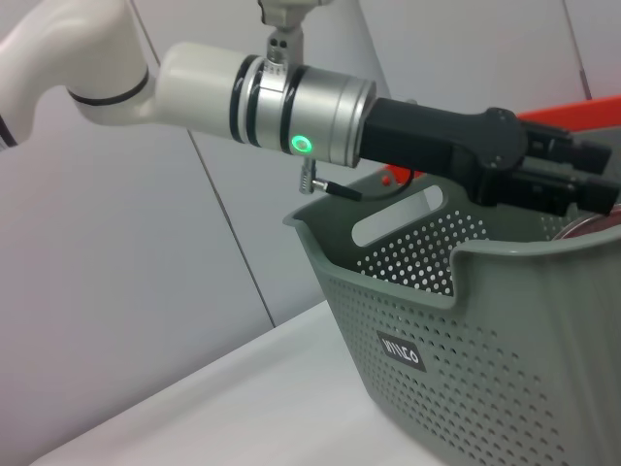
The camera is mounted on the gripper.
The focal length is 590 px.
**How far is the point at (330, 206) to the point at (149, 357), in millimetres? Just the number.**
387

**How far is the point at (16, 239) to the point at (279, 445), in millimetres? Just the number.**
427

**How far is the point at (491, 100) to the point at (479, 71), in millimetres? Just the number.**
36

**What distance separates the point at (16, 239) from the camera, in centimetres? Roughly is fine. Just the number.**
73

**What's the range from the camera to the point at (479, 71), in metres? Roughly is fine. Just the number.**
0.67

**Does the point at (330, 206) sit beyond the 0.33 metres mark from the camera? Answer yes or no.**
Yes.

